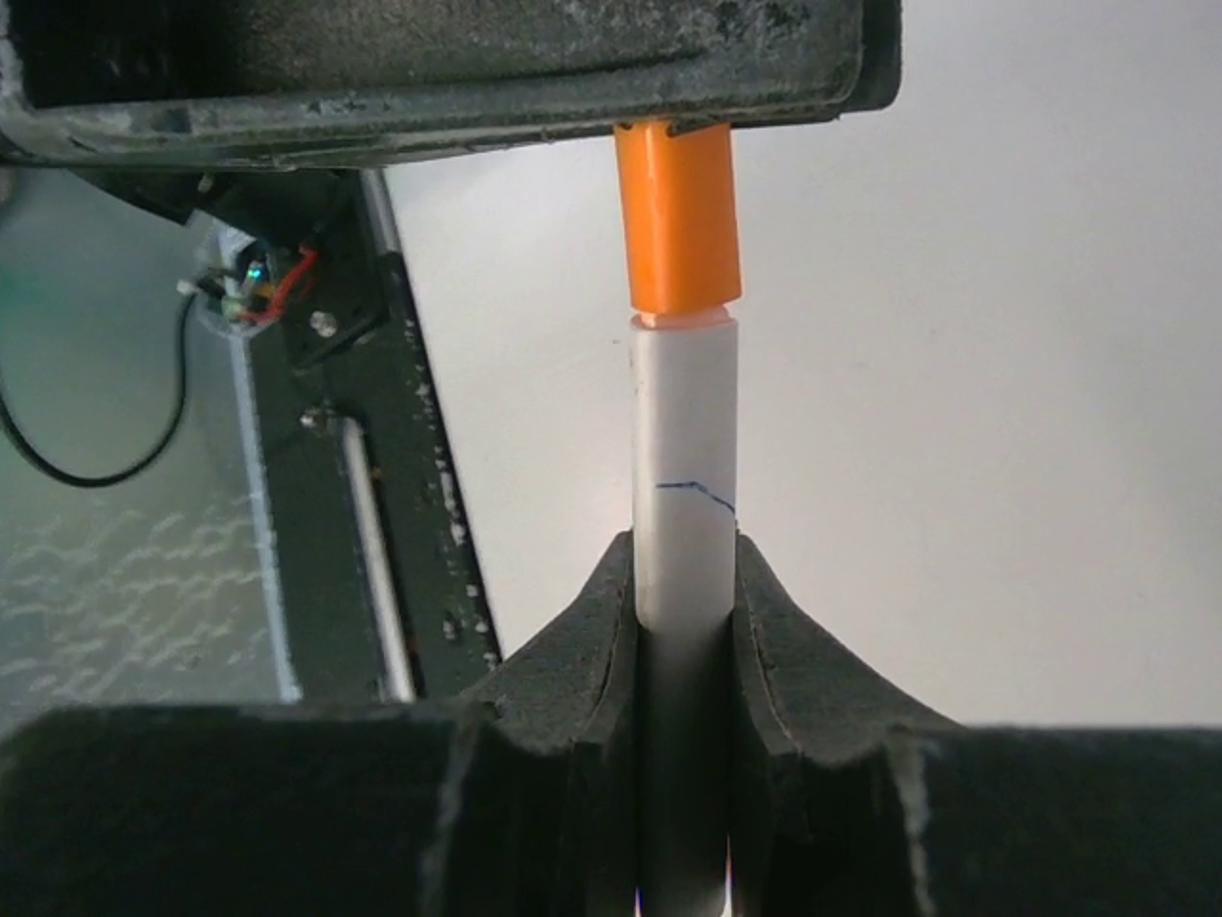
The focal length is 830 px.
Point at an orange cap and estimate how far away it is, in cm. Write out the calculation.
Pixel: (678, 220)
Edges: (625, 223), (736, 214)
Apparent size = √((736 − 625)² + (223 − 214)²) = 111 px
Real size ≈ 1.3 cm
Depth = focal length × real size ÷ apparent size = 830 × 1.3 ÷ 111 = 9.7 cm
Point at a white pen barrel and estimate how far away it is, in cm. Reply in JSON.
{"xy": [686, 459], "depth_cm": 9.9}
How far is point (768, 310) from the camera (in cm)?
35.8
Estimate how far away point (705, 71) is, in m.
0.072
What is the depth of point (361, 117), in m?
0.077
